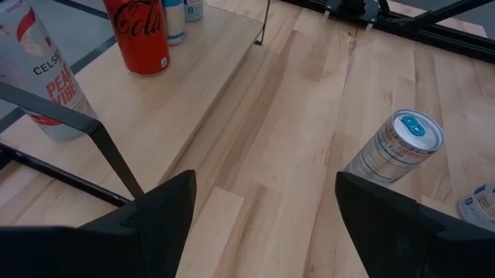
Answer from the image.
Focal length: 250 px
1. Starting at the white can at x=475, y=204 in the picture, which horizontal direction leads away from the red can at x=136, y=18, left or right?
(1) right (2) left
(1)
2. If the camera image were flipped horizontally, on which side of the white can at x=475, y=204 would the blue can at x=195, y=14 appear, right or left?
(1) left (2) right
(2)
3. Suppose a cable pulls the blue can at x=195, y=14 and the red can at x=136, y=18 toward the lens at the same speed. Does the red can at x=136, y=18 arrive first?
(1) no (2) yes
(2)
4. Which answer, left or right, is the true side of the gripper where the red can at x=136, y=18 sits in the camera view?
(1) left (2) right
(1)
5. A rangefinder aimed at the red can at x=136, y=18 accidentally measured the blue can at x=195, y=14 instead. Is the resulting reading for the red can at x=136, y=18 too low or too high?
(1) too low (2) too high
(2)
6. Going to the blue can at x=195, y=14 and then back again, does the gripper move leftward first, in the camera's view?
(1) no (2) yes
(2)
